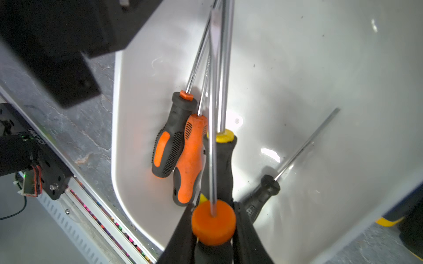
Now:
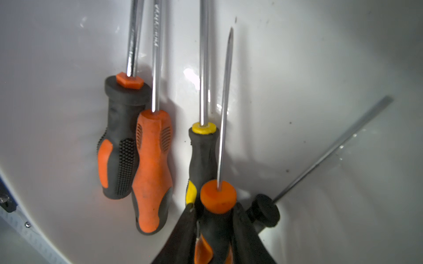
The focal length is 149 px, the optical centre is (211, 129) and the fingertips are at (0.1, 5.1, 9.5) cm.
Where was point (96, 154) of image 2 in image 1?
[154, 143]
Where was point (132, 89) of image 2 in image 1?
[187, 100]
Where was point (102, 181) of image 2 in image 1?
[156, 161]
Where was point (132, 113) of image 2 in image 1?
[186, 115]
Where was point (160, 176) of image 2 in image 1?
[197, 159]
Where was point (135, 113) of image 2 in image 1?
[187, 115]
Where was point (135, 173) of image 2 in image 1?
[179, 156]
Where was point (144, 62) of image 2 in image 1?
[196, 85]
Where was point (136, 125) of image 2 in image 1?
[186, 123]
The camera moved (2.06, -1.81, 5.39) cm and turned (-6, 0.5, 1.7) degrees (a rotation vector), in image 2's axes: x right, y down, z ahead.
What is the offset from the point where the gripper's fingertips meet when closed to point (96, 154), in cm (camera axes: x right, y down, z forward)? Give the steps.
In image 1: (154, 143)
Lens distortion: small
With the camera's turn undone = (154, 143) rotated by (6, -0.5, -1.7) degrees = (153, 129)
Shift in x = 153 - 96 = 57 px
Pixels from centre = 153 - 211 = -58 px
Depth = (focal length * move right - pixels from centre * move ahead) / shift = (149 * 2.06 - (-58) * 5.39) / 57 = (306.94 - (-312.62)) / 57 = 619.56 / 57 = 10.9 cm
Right of the camera ≈ -8.5 cm
Down from the camera ≈ 1.7 cm
From the fingertips = (right, down, depth) - fingertips = (-8.5, 1.7, 10.9) - (0.1, 5.1, 9.5) = (-8.6, -3.4, 1.4) cm
Between the fingers? no
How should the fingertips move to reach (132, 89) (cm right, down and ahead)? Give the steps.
In image 1: (187, 100)
Lens distortion: small
With the camera's turn undone = (187, 100) rotated by (6, -0.5, -1.7) degrees = (184, 84)
Shift in x = 184 - 132 = 52 px
Pixels from centre = 184 - 211 = -27 px
Depth = (focal length * move right - pixels from centre * move ahead) / shift = (149 * 2.06 - (-27) * 5.39) / 52 = (306.94 - (-145.53)) / 52 = 452.47 / 52 = 8.7 cm
Right of the camera ≈ -4.7 cm
Down from the camera ≈ -2.2 cm
From the fingertips = (right, down, depth) - fingertips = (-4.7, -2.2, 8.7) - (0.1, 5.1, 9.5) = (-4.8, -7.3, -0.8) cm
Between the fingers? no
